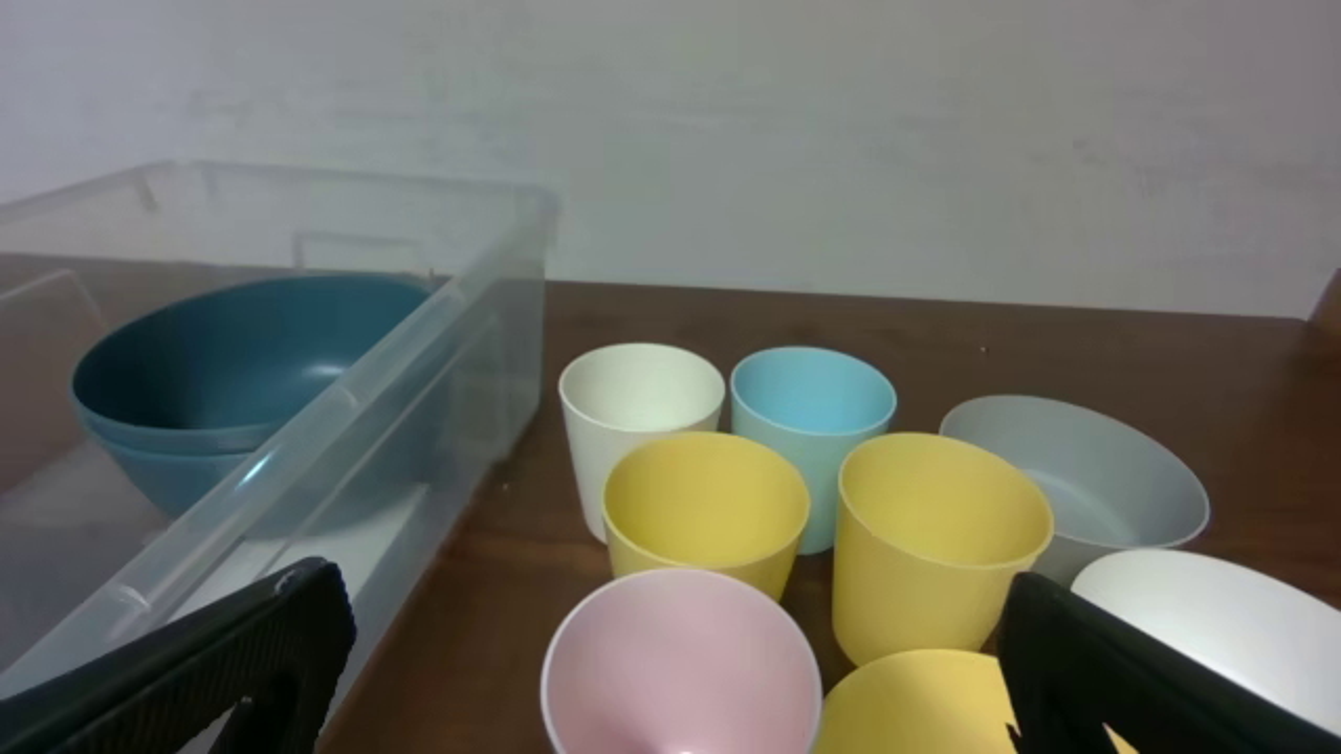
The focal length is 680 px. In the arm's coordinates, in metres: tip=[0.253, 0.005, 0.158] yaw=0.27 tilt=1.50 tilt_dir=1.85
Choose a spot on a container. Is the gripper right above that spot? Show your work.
Container: pixel (141, 574)
Going straight down, the gripper lands: below the picture
Offset right in the picture ~ -0.109 m
Offset up in the picture ~ 0.034 m
Picture right, in the arm's axes = (cos(yaw), sin(yaw)) = (cos(0.27), sin(0.27)) = (0.964, 0.267)
Picture up, in the arm's axes = (-sin(yaw), cos(yaw)) = (-0.267, 0.964)
Move = offset right * picture right + offset up * picture up = -0.109 * (0.964, 0.267) + 0.034 * (-0.267, 0.964) = (-0.114, 0.004) m
Goal = tip + move = (0.253, 0.005) + (-0.114, 0.004) = (0.139, 0.009) m
Distance to move = sqrt((-0.114)**2 + 0.004**2) = 0.114 m
Lined up (within 0.02 m)? 0.114 >= 0.02, so no
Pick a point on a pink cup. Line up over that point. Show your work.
Pink cup: pixel (682, 671)
Going straight down, the gripper lands: below the picture
Offset right in the picture ~ 0.003 m
Offset up in the picture ~ 0.087 m
Picture right, in the arm's axes = (cos(yaw), sin(yaw)) = (cos(0.27), sin(0.27)) = (0.964, 0.267)
Picture up, in the arm's axes = (-sin(yaw), cos(yaw)) = (-0.267, 0.964)
Move = offset right * picture right + offset up * picture up = 0.003 * (0.964, 0.267) + 0.087 * (-0.267, 0.964) = (-0.020, 0.085) m
Goal = tip + move = (0.253, 0.005) + (-0.020, 0.085) = (0.233, 0.090) m
Distance to move = sqrt((-0.020)**2 + 0.085**2) = 0.087 m
Lined up to begin with (within 0.02 m)? 0.087 >= 0.02, so no
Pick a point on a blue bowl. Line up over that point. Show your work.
Blue bowl: pixel (193, 384)
Going straight down, the gripper lands: below the picture
Offset right in the picture ~ -0.255 m
Offset up in the picture ~ 0.244 m
Picture right, in the arm's axes = (cos(yaw), sin(yaw)) = (cos(0.27), sin(0.27)) = (0.964, 0.267)
Picture up, in the arm's axes = (-sin(yaw), cos(yaw)) = (-0.267, 0.964)
Move = offset right * picture right + offset up * picture up = -0.255 * (0.964, 0.267) + 0.244 * (-0.267, 0.964) = (-0.311, 0.167) m
Goal = tip + move = (0.253, 0.005) + (-0.311, 0.167) = (-0.058, 0.172) m
Distance to move = sqrt((-0.311)**2 + 0.167**2) = 0.353 m
Lined up to begin with (within 0.02 m)? 0.353 >= 0.02, so no
